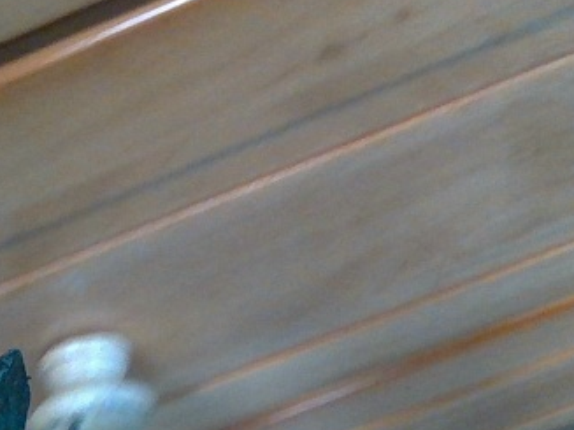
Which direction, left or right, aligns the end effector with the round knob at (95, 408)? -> Left
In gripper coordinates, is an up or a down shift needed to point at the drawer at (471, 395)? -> Down
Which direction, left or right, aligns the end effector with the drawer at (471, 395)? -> Right
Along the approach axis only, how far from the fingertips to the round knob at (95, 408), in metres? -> Roughly 0.024m
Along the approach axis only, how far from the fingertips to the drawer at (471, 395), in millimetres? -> Roughly 102mm
